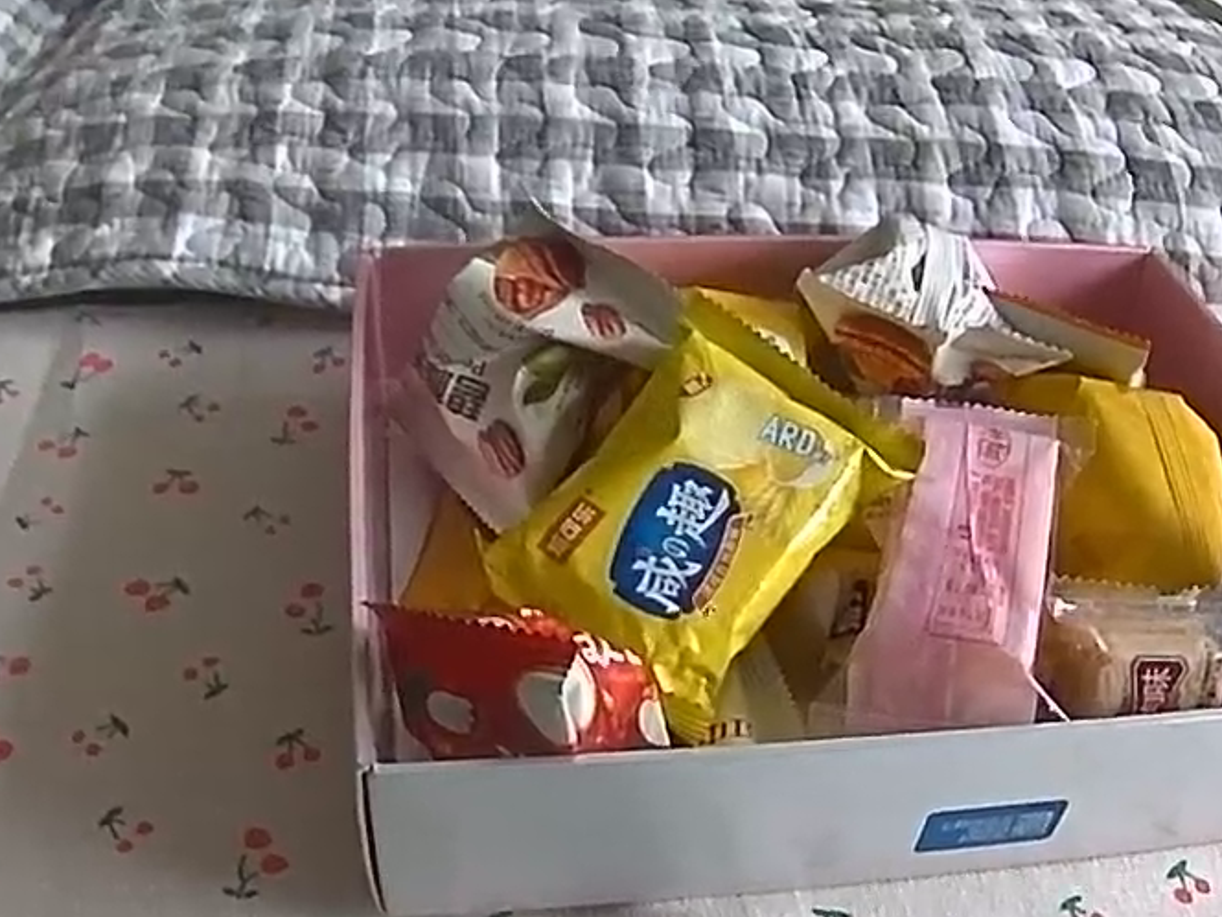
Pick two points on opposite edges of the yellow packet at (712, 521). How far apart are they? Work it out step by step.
Actual size: about 5.1 cm
Edge pixels: (608, 440), (794, 585)
Apparent size = sqrt((794 - 608)^2 + (585 - 440)^2) = 236 px
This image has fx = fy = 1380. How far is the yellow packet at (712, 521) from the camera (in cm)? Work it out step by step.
Depth = focal length * actual size / apparent size = 1380 * 5.1 / 236 = 29.8 cm
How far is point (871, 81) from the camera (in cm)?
44.4
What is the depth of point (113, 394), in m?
0.413
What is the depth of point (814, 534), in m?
0.291
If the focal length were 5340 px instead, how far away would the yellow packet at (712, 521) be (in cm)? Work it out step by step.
Depth = focal length * actual size / apparent size = 5340 * 5.1 / 236 = 115.4 cm
